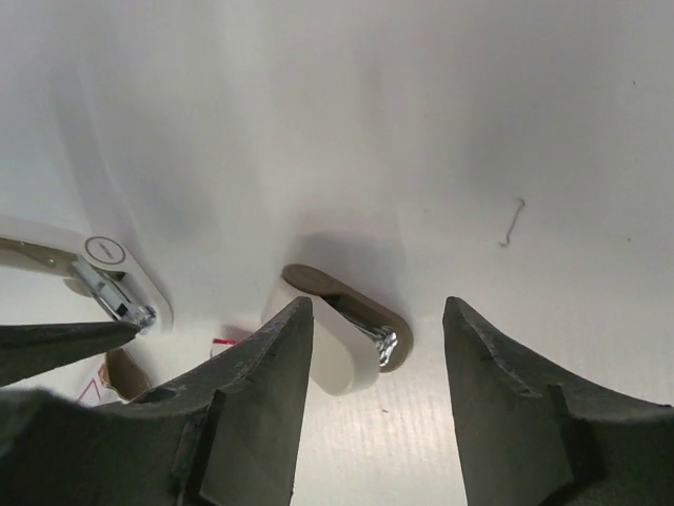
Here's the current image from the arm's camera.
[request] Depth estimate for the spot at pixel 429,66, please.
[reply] 18.4 centimeters.
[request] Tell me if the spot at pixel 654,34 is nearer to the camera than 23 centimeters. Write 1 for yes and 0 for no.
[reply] 1
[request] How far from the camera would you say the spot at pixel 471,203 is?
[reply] 18.2 centimeters.
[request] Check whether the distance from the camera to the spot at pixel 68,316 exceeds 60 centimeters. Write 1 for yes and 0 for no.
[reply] 0
